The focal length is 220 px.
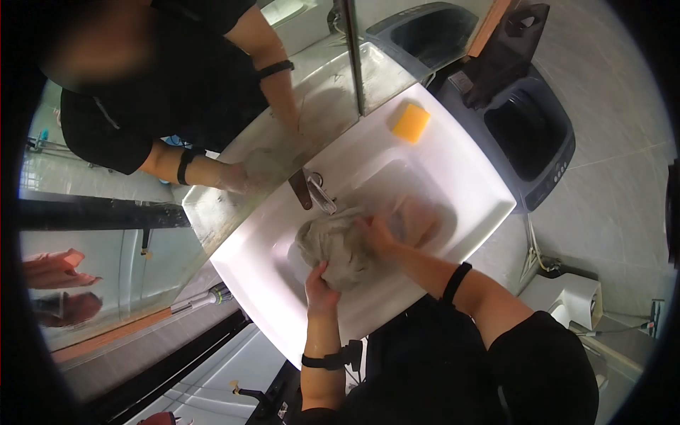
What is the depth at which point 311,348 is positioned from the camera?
37.1cm

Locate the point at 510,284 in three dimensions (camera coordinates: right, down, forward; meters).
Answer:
(1.268, 0.569, 1.318)

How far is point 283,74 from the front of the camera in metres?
0.420

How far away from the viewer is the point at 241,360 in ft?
2.370

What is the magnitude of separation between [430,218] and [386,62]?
19.19 inches

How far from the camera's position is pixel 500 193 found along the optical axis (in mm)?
502

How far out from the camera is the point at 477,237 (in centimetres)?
51.3

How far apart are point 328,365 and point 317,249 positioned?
241 millimetres

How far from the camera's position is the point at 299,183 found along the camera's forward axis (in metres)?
0.388

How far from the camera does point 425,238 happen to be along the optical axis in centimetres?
60.1

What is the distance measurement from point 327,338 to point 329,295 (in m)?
0.092

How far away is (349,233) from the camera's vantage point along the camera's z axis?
0.571 metres

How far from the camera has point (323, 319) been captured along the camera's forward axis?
39.2 cm

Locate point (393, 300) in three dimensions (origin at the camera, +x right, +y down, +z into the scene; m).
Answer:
(0.113, 0.234, 0.542)

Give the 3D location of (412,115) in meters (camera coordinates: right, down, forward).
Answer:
(0.166, -0.265, 0.533)
